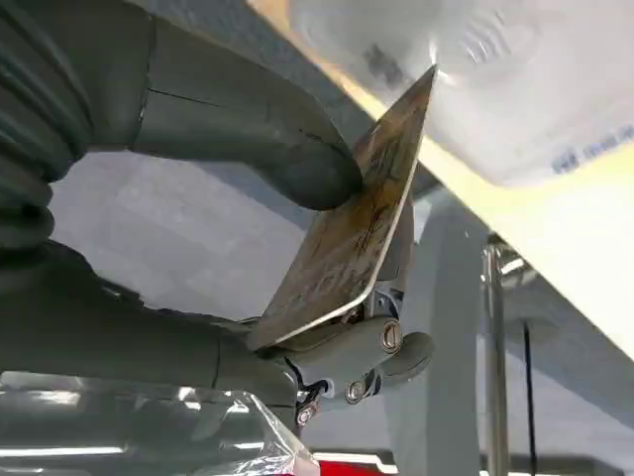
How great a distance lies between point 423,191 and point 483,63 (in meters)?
1.323

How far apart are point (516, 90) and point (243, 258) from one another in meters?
1.874

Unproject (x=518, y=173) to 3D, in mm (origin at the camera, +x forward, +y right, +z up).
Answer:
(163, 79, 26)

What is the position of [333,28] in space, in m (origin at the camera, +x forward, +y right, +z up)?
(0.130, 0.005, 0.064)

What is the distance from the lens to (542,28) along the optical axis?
116mm

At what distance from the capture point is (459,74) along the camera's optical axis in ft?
0.434

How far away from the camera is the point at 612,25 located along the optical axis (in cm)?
11.3

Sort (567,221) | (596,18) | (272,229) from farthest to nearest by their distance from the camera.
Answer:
(272,229), (567,221), (596,18)

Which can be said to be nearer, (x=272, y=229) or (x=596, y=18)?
(x=596, y=18)

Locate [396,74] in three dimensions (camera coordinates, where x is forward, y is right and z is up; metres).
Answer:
(0.137, 0.026, 0.053)

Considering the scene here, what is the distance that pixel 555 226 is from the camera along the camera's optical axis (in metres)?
0.232

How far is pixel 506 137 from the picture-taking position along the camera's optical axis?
0.149 m

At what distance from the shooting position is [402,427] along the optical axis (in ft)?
3.357

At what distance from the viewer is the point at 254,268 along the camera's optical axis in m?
2.014

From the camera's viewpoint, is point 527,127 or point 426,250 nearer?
point 527,127

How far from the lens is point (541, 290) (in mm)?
1722

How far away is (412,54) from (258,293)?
2.152m

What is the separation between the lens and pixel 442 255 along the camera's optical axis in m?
1.213

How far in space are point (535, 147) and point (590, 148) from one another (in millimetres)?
21

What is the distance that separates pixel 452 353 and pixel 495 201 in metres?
0.960

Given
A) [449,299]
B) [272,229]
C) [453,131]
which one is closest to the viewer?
[453,131]

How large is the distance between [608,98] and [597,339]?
2320 mm

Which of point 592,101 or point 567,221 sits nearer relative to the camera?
point 592,101
